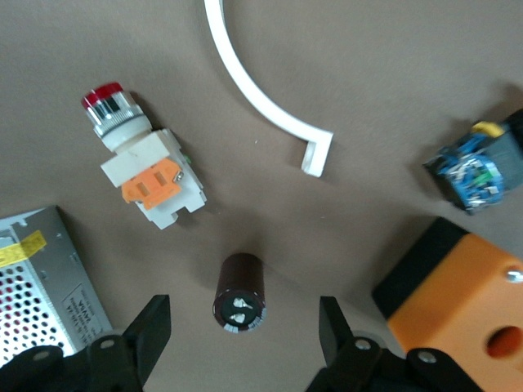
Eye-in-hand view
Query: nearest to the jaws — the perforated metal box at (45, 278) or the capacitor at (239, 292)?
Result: The capacitor is the closer one.
